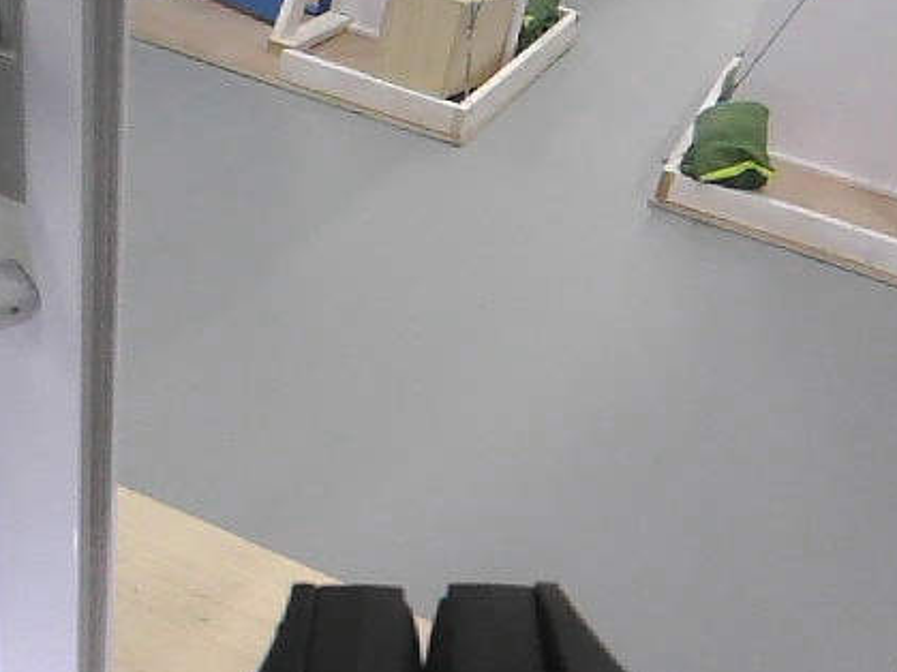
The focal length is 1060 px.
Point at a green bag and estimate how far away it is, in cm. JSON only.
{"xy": [728, 142], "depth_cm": 254.6}
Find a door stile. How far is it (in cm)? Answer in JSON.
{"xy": [33, 540], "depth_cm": 62.4}
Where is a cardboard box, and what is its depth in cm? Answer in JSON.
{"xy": [448, 31], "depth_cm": 268.1}
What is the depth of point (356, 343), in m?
1.872
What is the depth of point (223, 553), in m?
1.379
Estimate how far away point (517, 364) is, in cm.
190.3
